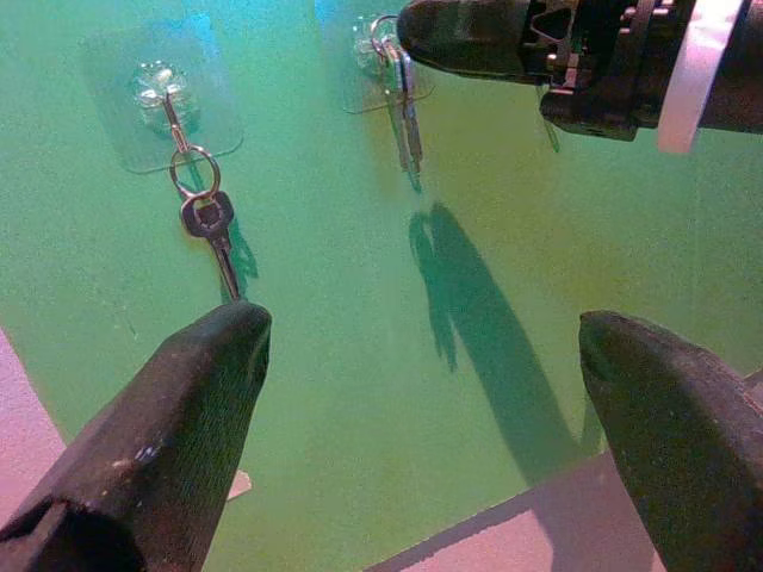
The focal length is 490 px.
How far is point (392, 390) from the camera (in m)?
0.28
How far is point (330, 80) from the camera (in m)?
0.22
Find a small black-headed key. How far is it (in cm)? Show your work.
Location: (208, 221)
Opposite edges: (203, 199), (226, 288)
Size in the image = sqrt((226 - 203)^2 + (288 - 199)^2) = 92 px
True size: about 4.2 cm
Depth = focal length * true size / size in the image = 490 * 4.2 / 92 = 22.4 cm
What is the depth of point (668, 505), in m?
0.07
